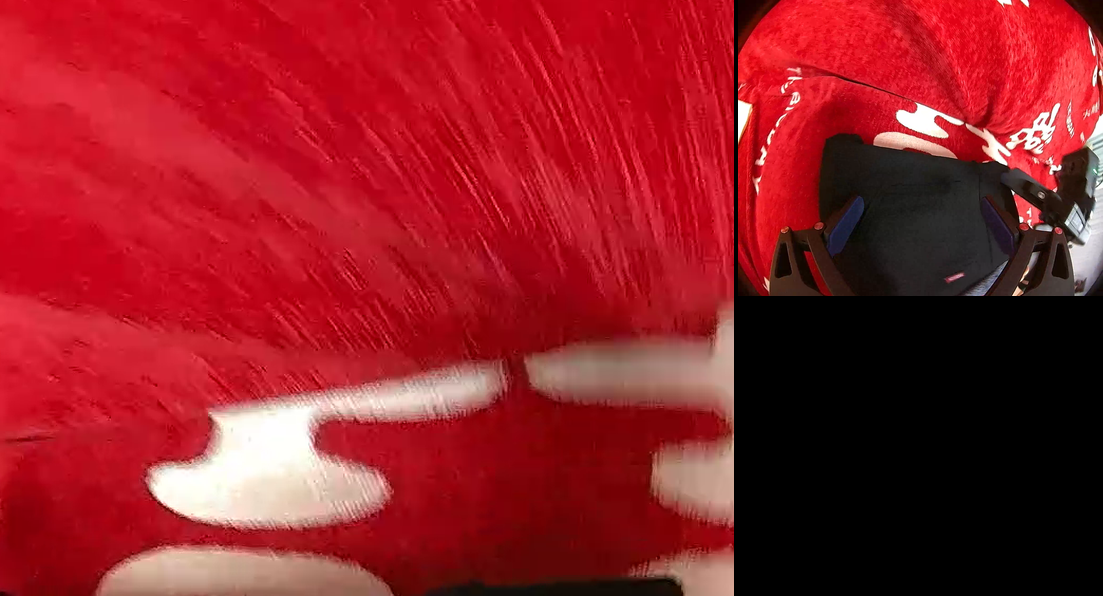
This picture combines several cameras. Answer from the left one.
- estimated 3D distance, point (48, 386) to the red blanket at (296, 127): 0.168 m.
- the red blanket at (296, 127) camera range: 0.164 m.
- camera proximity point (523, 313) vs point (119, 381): Point (523, 313).
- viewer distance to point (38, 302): 0.218 m.
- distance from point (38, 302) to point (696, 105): 0.220 m.
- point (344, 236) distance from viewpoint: 0.182 m.
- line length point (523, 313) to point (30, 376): 0.200 m.
